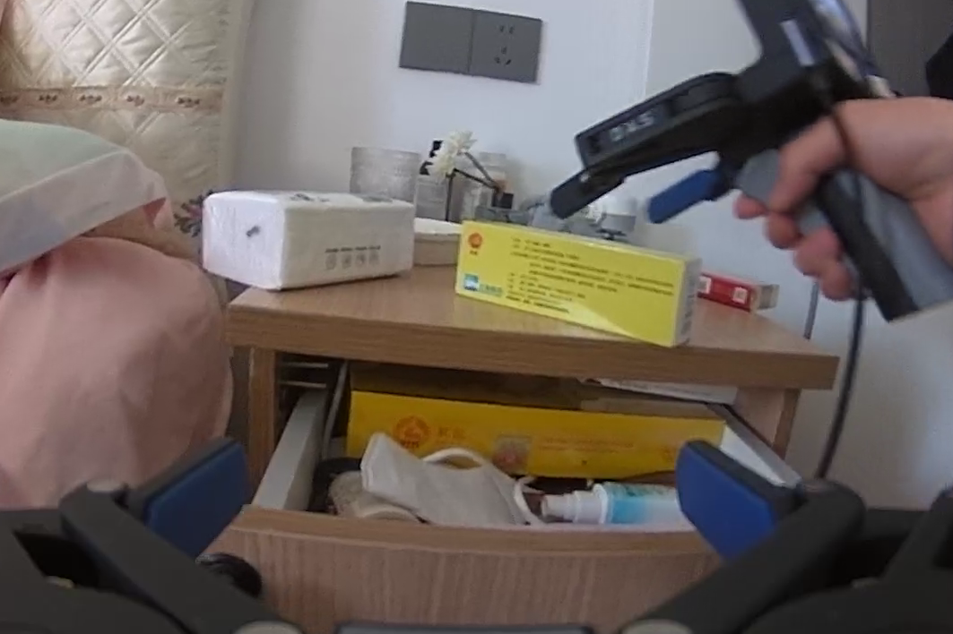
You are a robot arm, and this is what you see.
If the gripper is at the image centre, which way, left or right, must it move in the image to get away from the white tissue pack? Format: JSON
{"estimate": "right"}
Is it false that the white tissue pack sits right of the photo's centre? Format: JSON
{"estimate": "yes"}
